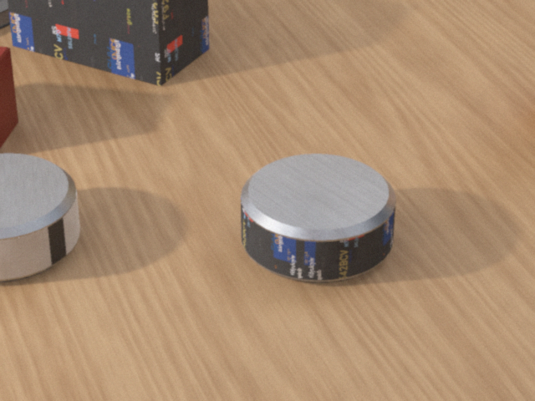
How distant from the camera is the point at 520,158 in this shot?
839mm

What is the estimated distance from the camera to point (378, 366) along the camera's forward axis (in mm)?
673

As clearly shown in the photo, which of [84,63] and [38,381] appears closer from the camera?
[38,381]

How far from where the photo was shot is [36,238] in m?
0.719

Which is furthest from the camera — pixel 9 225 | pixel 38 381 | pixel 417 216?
pixel 417 216

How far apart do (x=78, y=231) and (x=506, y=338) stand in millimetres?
242

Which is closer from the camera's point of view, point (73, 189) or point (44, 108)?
point (73, 189)

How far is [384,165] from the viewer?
832 millimetres

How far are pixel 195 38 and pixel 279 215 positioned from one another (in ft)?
0.834

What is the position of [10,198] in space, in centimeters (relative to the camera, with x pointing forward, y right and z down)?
(73.6, -13.9, -0.1)

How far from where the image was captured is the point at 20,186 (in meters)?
0.745

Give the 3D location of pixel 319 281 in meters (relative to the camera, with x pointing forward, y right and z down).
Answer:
(0.724, 0.028, 0.043)

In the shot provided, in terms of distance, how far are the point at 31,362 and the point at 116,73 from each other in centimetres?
30.5

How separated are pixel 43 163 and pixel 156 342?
141 millimetres

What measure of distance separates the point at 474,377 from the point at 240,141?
0.256 metres

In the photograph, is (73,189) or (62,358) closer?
(62,358)

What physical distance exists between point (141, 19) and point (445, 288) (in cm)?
29.6

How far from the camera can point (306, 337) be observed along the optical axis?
0.692m

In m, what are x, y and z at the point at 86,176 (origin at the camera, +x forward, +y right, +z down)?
(0.820, -0.109, -0.014)

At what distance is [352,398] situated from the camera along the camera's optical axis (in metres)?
0.652

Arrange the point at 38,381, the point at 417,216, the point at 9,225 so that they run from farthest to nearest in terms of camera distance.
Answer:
the point at 417,216 → the point at 9,225 → the point at 38,381

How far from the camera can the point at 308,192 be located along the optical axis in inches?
29.18

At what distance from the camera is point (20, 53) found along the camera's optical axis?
957 millimetres
